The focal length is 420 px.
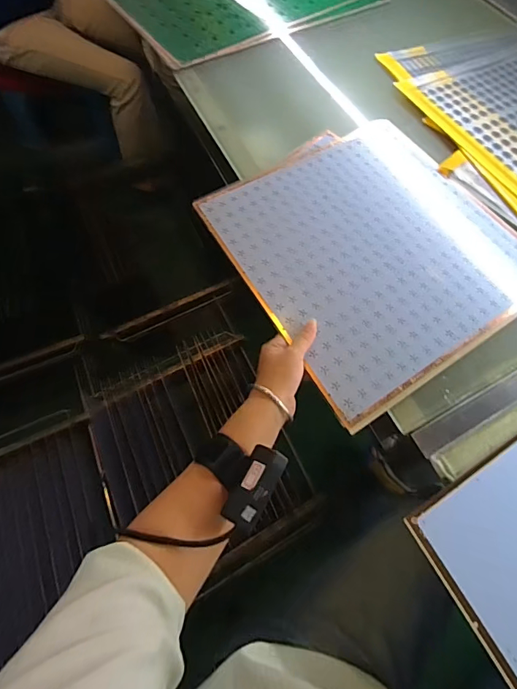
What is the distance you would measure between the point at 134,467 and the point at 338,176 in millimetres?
641

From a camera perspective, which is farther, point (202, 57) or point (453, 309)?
point (202, 57)

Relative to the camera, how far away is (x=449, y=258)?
0.570 metres

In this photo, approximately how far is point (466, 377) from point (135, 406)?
63.7 centimetres

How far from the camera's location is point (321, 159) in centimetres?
64.2

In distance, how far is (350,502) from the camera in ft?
3.356

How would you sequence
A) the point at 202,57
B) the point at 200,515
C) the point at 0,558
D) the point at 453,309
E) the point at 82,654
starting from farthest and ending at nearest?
1. the point at 0,558
2. the point at 202,57
3. the point at 453,309
4. the point at 200,515
5. the point at 82,654

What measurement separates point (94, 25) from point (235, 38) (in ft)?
2.513

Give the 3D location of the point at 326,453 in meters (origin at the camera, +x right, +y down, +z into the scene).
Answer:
(0.170, 0.250, 1.063)

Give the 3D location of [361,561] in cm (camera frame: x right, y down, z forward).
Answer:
(13.1, 25.9, 56.1)

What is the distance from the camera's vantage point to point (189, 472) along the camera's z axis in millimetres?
439

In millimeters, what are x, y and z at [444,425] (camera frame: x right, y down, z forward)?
(220, 89, 498)

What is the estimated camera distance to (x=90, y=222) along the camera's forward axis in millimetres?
1079

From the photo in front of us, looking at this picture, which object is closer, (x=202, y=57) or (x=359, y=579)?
(x=359, y=579)

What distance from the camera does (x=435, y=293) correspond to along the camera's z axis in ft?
1.812

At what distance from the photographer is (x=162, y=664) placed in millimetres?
317

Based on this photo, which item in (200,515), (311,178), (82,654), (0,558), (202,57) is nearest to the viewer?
(82,654)

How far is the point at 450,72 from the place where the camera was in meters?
0.713

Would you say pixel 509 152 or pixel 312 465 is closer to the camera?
pixel 509 152

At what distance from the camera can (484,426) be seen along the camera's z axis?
1.648 ft

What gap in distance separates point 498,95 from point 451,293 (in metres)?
0.455

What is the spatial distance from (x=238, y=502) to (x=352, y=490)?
69.8 centimetres

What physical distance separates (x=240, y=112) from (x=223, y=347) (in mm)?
492
